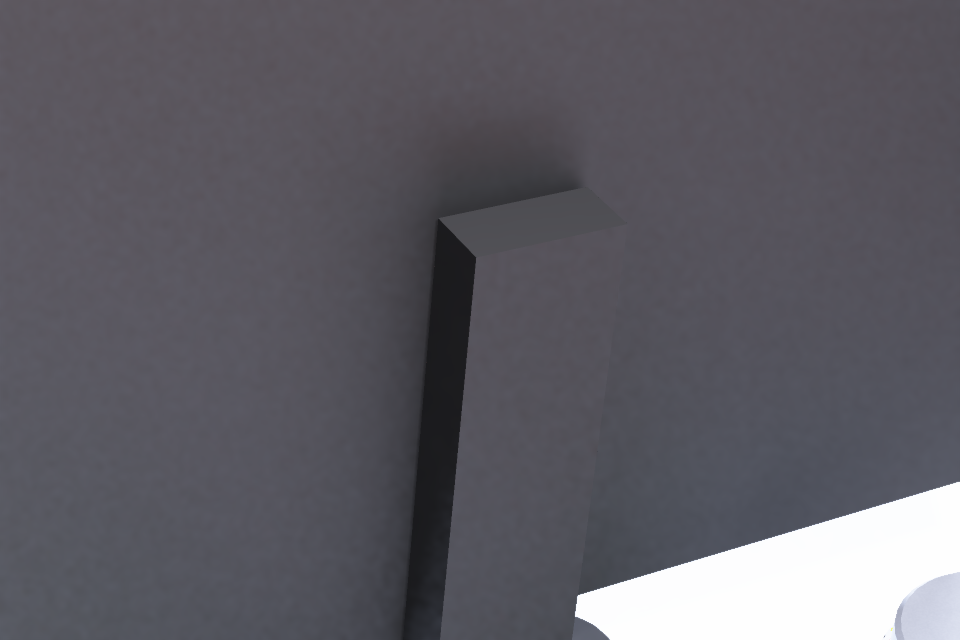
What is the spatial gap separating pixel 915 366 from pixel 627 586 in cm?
19.8

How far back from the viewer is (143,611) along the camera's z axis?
2.589ft

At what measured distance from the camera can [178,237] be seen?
2.351ft

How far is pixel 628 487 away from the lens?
0.874 meters

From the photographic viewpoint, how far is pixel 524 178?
0.771m

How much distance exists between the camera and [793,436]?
905 millimetres

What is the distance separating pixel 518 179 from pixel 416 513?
5.00 inches

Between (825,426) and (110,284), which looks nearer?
(110,284)

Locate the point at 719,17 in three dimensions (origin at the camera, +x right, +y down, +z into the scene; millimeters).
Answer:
(77, -97, 776)

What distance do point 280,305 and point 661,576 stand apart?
0.366m

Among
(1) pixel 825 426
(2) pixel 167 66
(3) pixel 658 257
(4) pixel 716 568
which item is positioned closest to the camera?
(2) pixel 167 66

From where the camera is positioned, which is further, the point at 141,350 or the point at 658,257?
the point at 658,257

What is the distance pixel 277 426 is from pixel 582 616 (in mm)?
299

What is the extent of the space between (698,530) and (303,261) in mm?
233

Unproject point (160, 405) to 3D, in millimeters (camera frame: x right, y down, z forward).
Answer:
(-99, 26, 747)

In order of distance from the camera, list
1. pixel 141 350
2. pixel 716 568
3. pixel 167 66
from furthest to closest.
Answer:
pixel 716 568
pixel 141 350
pixel 167 66

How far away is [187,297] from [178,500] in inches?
3.03

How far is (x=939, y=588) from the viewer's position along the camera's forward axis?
891 mm

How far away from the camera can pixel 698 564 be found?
1074mm

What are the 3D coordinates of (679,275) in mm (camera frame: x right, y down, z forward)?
(69, -15, 830)

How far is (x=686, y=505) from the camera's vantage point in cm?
89.6

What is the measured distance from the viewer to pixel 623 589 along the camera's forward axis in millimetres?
1055

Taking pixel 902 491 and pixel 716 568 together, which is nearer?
pixel 902 491
